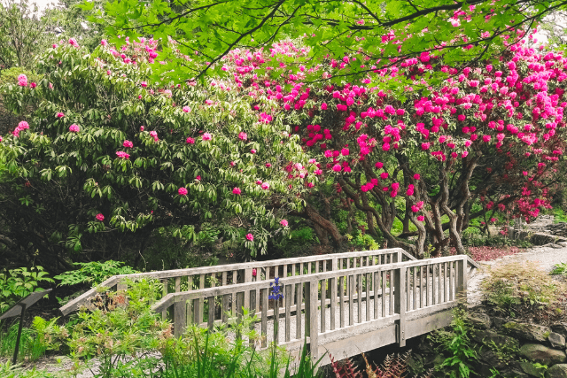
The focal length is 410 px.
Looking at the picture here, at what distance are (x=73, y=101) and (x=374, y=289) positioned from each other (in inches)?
193

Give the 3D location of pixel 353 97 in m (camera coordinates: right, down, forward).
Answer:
(1.29, -1.69, 7.62)

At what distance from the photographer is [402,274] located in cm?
552

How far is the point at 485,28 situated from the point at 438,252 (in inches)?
284

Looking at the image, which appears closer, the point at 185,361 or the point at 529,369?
the point at 185,361

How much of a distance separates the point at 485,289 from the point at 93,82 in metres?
6.42

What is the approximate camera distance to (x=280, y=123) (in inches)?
275

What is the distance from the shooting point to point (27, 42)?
897 cm

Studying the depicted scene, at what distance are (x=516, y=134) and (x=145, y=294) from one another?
7.61 meters

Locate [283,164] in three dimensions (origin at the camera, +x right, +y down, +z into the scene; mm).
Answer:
(8, -436, 7242)

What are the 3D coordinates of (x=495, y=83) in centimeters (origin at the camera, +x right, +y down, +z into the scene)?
(404, -200, 784)

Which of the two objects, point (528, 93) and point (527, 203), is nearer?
point (528, 93)

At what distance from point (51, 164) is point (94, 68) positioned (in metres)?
1.41

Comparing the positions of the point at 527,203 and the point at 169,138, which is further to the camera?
the point at 527,203

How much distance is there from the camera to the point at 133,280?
4.09 meters

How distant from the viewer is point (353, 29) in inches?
122

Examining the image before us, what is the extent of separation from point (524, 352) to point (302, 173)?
3.98 metres

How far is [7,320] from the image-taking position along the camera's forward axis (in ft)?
17.3

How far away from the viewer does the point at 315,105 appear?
7.98m

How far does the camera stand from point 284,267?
222 inches

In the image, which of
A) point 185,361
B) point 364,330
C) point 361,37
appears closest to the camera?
point 185,361

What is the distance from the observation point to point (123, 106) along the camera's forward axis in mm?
5504

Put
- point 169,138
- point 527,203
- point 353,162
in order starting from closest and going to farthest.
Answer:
point 169,138
point 353,162
point 527,203
